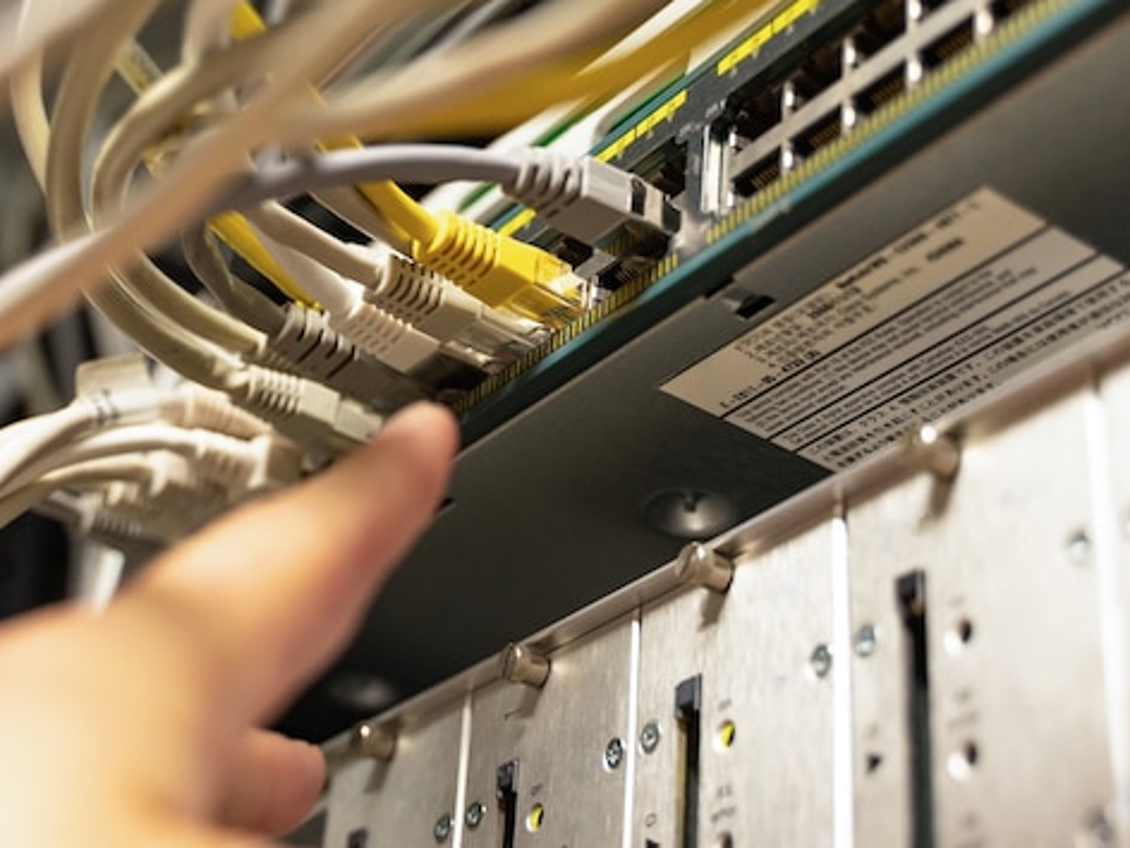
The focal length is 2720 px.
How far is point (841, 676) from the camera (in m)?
0.474
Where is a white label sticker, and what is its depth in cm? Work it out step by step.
Location: (915, 334)
Edge pixels: (695, 406), (1107, 257)
Size in pixels = sqrt((1107 - 695)^2 + (406 - 257)^2) = 438 px
Real size ≈ 8.5 cm
Depth = focal length * real size / size in pixels = 2720 * 8.5 / 438 = 52.8 cm
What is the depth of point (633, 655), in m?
0.523
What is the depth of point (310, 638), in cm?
42.7
